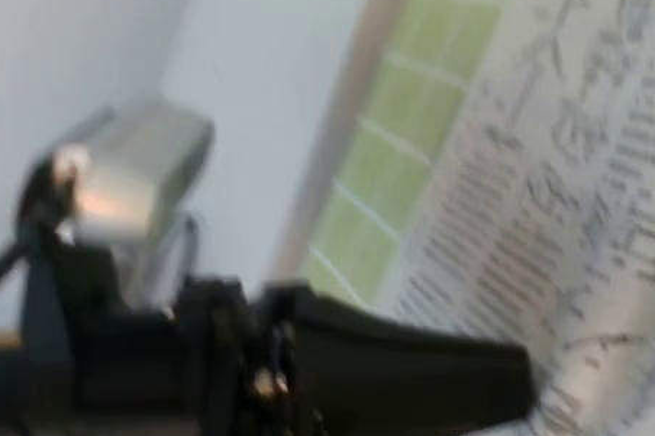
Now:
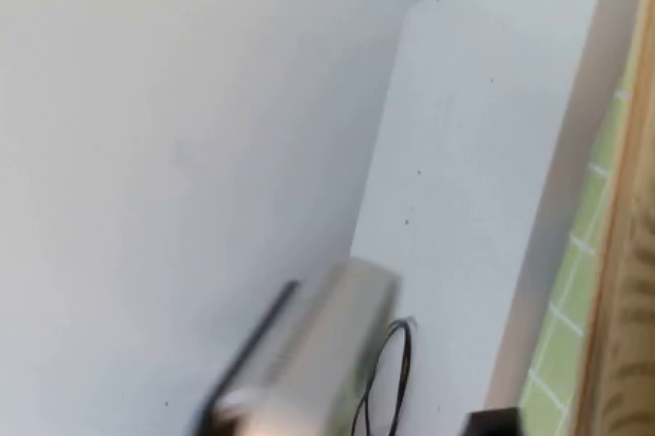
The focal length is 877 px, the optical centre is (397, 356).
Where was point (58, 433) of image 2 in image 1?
out of view
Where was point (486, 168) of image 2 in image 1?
[293, 65]
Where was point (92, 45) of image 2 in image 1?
out of view
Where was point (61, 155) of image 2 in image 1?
out of view
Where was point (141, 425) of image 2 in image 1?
out of view
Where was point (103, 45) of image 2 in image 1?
out of view
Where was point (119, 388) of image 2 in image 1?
out of view
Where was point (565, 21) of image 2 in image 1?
out of view
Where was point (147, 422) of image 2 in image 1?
out of view
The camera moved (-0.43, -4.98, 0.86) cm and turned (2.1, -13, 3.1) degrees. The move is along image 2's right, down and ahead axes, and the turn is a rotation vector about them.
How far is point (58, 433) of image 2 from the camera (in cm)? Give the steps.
In image 1: out of view, so can't triangulate
Depth ≈ 106.4 cm
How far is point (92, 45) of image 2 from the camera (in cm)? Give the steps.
In image 1: out of view, so can't triangulate
Depth ≈ 90.6 cm
